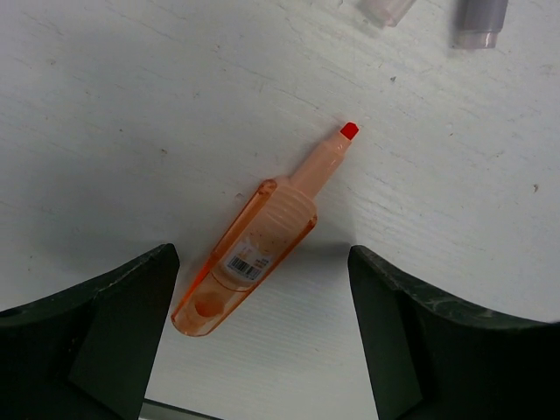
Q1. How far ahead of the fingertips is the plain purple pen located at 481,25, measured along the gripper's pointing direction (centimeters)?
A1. 3.5 cm

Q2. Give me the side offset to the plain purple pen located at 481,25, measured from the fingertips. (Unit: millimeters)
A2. right by 72 mm

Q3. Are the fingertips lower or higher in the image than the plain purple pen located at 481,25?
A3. lower

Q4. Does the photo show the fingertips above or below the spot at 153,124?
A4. below

